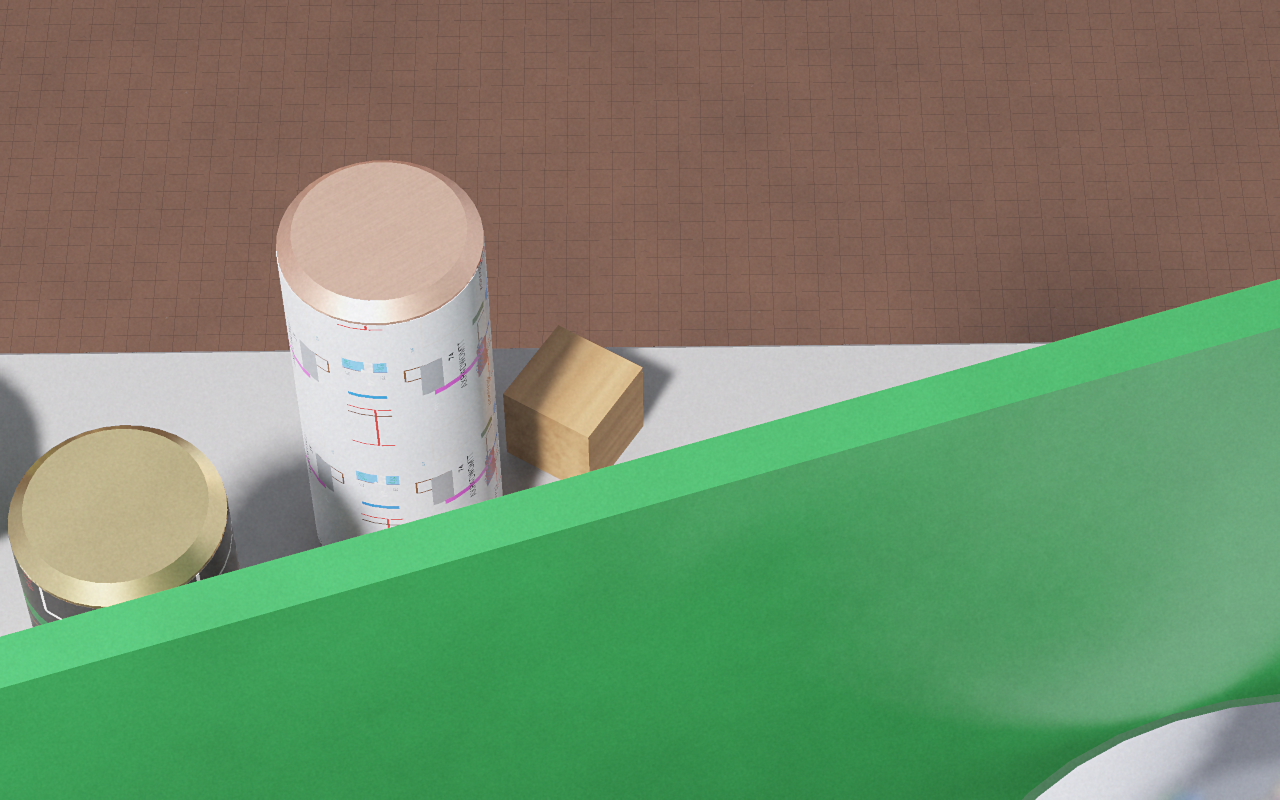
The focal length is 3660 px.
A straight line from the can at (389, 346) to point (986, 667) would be 17.2 centimeters long.
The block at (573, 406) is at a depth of 102.8 centimeters.
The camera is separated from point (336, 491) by 98.9 centimeters.
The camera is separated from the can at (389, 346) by 92.6 centimeters.
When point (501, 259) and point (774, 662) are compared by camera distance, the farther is point (501, 259).
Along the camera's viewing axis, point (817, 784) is 89.9 centimeters out.
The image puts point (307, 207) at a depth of 93.5 centimeters.
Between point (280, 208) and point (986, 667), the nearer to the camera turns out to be point (986, 667).
